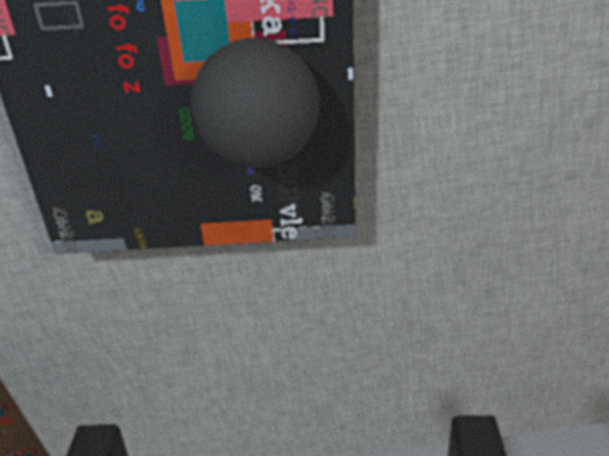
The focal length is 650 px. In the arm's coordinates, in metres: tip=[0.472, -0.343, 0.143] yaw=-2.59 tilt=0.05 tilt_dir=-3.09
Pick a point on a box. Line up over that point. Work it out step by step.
Box: at (135, 24)
Going straight down, the gripper lands at: (286, 105)
Gap right in the picture ≈ -0.066 m
Gap up in the picture ≈ 0.021 m
Picture right, in the arm's axes = (cos(yaw), sin(yaw)) = (cos(-2.59), sin(-2.59)) = (-0.852, -0.524)
Picture up, in the arm's axes = (-sin(yaw), cos(yaw)) = (0.524, -0.852)
Move = gap right × picture right + gap up × picture up = -0.066 × (-0.852, -0.524) + 0.021 × (0.524, -0.852) = (0.067, 0.017) m
Goal = tip + move = (0.472, -0.343) + (0.067, 0.017) = (0.539, -0.326) m
Distance to move = √(0.067² + 0.017²) = 0.069 m
Lined up already (within 0.02 m)? 0.069 ≥ 0.02, so no
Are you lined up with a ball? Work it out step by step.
Ball: at (254, 101)
Going straight down, the gripper lands at: (286, 105)
Gap right in the picture ≈ -0.012 m
Gap up in the picture ≈ 0.004 m
Picture right, in the arm's axes = (cos(yaw), sin(yaw)) = (cos(-2.59), sin(-2.59)) = (-0.852, -0.524)
Picture up, in the arm's axes = (-sin(yaw), cos(yaw)) = (0.524, -0.852)
Move = gap right × picture right + gap up × picture up = -0.012 × (-0.852, -0.524) + 0.004 × (0.524, -0.852) = (0.012, 0.003) m
Goal = tip + move = (0.472, -0.343) + (0.012, 0.003) = (0.484, -0.340) m
Distance to move = √(0.012² + 0.003²) = 0.012 m
Lined up (within 0.02 m)? 0.012 < 0.02, so yes
